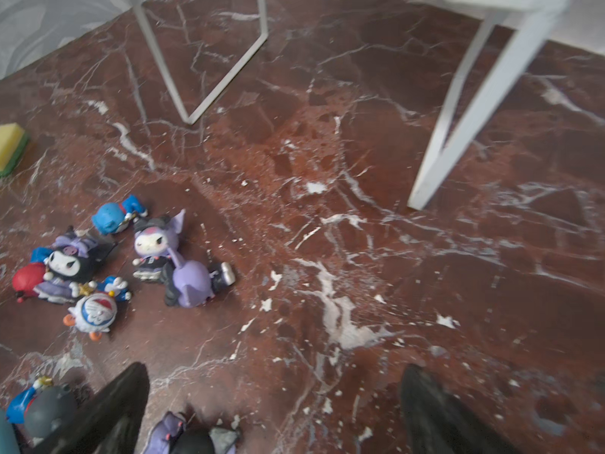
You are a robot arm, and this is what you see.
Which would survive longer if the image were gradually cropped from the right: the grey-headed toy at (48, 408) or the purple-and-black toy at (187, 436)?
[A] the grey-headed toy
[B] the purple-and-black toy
[A] the grey-headed toy
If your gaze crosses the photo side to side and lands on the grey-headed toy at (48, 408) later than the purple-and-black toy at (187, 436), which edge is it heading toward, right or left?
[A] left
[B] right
[A] left
